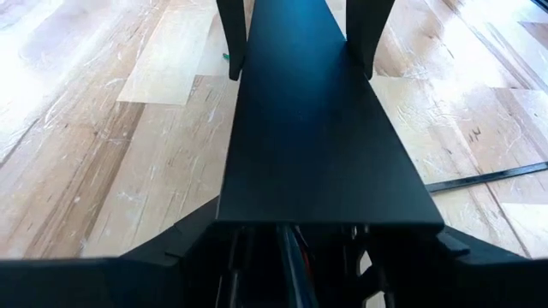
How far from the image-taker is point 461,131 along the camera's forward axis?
0.598 feet

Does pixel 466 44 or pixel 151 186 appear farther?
pixel 466 44

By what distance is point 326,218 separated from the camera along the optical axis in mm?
62

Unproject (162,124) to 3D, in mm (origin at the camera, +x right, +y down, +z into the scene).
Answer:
(-68, -19, 165)

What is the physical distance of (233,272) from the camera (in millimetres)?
87

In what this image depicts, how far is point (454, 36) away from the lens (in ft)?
0.870

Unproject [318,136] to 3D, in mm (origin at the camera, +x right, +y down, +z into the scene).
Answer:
(12, -6, 83)

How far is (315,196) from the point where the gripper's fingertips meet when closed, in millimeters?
44

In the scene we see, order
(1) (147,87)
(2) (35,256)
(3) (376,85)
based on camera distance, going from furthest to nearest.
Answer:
(3) (376,85) → (1) (147,87) → (2) (35,256)

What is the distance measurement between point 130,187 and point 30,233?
0.043 metres

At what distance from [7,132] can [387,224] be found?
0.654 feet

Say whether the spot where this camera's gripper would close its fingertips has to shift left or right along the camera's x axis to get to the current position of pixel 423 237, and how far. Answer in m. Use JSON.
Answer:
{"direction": "right", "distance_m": 0.026}

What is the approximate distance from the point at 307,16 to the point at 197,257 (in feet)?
0.510

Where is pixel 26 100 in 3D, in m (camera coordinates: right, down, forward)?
(-0.154, -0.034, 0.169)

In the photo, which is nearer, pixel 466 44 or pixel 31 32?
pixel 31 32

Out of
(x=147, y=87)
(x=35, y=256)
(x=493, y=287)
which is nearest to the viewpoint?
(x=493, y=287)

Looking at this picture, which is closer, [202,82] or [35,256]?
[35,256]

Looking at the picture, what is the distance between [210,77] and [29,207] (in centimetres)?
12.5

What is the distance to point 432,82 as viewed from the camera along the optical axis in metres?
0.214

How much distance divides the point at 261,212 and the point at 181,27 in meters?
0.226

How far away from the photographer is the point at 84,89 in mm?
179

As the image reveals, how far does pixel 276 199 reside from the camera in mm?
65

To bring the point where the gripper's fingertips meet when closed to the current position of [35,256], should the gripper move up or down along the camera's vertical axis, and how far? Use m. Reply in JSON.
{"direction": "down", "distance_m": 0.023}

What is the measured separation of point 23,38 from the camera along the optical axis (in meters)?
0.211

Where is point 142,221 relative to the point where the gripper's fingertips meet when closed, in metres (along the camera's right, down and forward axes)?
(-0.072, 0.011, 0.017)

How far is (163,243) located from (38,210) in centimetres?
10.3

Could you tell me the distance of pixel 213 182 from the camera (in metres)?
0.142
